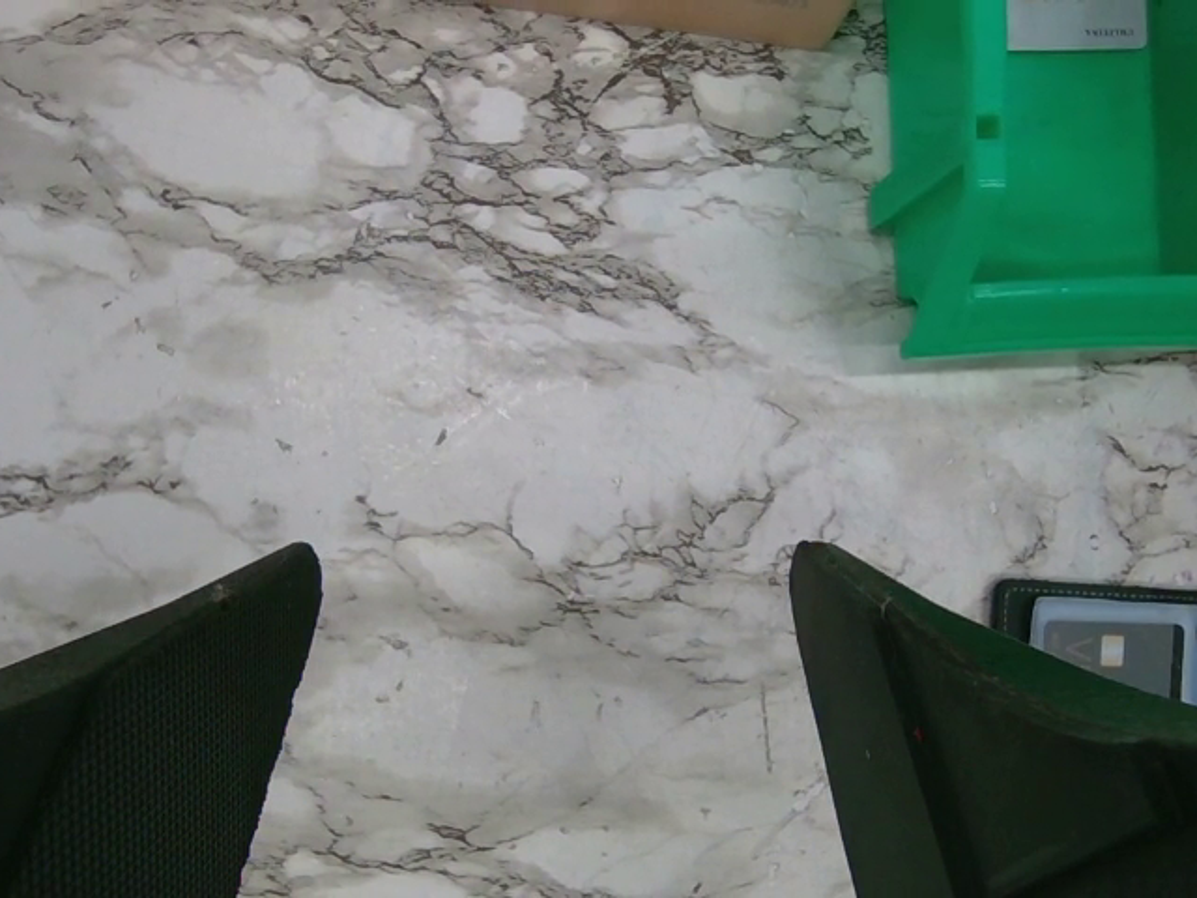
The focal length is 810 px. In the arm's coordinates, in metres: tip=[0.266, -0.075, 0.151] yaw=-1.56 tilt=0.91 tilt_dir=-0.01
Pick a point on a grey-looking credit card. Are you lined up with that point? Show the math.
Grey-looking credit card: at (1130, 653)
Spot straight below the gripper: (558, 526)
Gap right in the picture ≈ 0.206 m
Gap up in the picture ≈ -0.046 m
Picture right, in the arm's axes = (cos(yaw), sin(yaw)) = (cos(-1.56), sin(-1.56)) = (0.011, -1.000)
Picture up, in the arm's axes = (-sin(yaw), cos(yaw)) = (1.000, 0.011)
Move = gap right × picture right + gap up × picture up = 0.206 × (0.011, -1.000) + (-0.046) × (1.000, 0.011) = (-0.044, -0.207) m
New position = tip + move = (0.266, -0.075) + (-0.044, -0.207) = (0.222, -0.282) m
Length of the move = √((-0.044)² + (-0.207)²) = 0.212 m
Lined up (within 0.02 m)? 0.212 ≥ 0.02, so no
